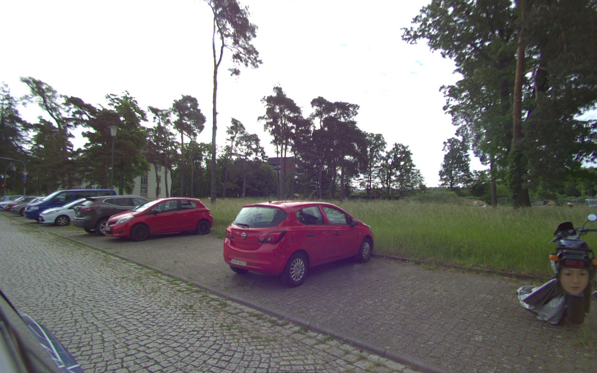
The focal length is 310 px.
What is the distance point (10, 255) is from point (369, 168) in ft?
171

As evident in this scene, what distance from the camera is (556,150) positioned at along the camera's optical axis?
56.4 ft

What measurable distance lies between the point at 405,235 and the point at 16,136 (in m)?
83.4

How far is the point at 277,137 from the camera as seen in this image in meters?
55.0

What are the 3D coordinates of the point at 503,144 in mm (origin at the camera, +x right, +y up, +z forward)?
(15881, 3031, 23547)

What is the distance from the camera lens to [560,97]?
1632 cm

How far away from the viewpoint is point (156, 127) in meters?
72.8

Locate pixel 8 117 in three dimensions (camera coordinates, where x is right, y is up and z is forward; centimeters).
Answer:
(-5958, 1374, 6471)

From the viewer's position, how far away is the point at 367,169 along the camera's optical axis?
55.6m

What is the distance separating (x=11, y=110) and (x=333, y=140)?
2686 inches

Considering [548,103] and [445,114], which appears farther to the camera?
[445,114]

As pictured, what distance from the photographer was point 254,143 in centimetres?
7960

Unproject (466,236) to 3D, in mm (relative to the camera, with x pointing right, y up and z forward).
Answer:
(4336, -1231, 7769)

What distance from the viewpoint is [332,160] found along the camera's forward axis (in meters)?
55.8

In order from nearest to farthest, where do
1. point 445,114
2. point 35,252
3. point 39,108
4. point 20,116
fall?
point 35,252 < point 445,114 < point 39,108 < point 20,116

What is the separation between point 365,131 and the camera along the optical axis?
173ft

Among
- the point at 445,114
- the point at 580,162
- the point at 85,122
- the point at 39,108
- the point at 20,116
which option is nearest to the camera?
the point at 580,162

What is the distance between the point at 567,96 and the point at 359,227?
16787mm

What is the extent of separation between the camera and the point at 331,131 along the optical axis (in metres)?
54.5

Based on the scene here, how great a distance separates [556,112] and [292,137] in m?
43.9

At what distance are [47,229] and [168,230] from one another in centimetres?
801

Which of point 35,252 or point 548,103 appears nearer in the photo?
point 35,252

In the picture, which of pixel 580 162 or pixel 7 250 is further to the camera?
pixel 580 162
